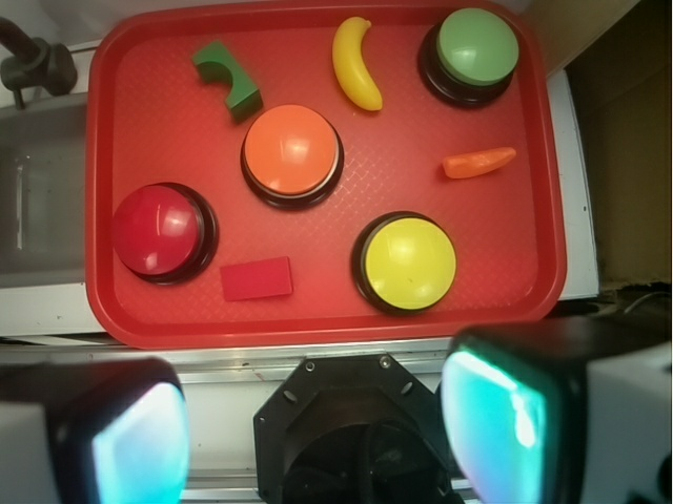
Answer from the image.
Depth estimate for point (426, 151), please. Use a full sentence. From where the picture was taken, point (426, 151) is about 31 cm away.
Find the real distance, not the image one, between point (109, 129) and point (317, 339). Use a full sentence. Between point (109, 129) and point (317, 339), the distance is 27 cm.
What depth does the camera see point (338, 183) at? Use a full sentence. Point (338, 183) has a depth from the camera of 30 cm.
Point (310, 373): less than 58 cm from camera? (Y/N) Y.
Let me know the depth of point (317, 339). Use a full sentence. The camera's distance to point (317, 339) comes out to 29 cm.
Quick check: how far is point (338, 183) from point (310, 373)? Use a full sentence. A straight line from point (338, 183) to point (310, 373) would be 16 cm long.
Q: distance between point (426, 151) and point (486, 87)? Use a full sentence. distance from point (426, 151) to point (486, 87) is roughly 7 cm
